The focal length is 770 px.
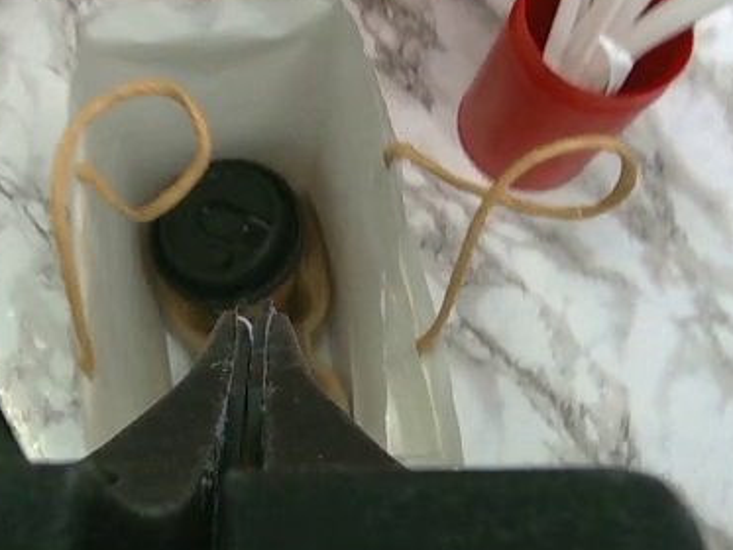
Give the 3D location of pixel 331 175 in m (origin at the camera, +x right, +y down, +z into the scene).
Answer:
(-0.019, -0.053, 0.412)

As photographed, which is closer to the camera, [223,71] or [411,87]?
[223,71]

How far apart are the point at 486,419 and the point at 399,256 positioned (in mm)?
279

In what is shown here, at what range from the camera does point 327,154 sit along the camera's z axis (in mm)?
404

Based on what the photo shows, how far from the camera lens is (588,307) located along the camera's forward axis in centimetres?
57.5

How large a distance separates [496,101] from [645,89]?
9.1 cm

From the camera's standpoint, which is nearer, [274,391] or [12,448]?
[274,391]

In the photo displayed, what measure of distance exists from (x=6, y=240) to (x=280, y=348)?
48.0cm

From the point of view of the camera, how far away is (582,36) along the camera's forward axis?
0.481 m

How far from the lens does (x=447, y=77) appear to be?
60.8cm

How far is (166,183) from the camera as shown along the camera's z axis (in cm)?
41.4

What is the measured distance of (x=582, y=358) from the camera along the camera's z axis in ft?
1.854

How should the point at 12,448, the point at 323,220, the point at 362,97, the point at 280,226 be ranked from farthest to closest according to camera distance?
the point at 12,448, the point at 323,220, the point at 280,226, the point at 362,97

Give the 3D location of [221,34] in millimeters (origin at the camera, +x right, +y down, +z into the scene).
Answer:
(-61, -101, 315)

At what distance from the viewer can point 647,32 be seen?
18.47 inches

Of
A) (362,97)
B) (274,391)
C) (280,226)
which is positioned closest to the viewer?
(274,391)

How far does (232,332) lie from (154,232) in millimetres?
316

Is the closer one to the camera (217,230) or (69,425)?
(217,230)

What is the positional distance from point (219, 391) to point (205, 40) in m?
0.247

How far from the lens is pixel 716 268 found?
0.596 metres

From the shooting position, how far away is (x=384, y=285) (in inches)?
12.74

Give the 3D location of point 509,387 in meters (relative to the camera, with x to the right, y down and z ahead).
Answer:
(0.098, 0.078, 0.553)

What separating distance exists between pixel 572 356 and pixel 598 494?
548 mm
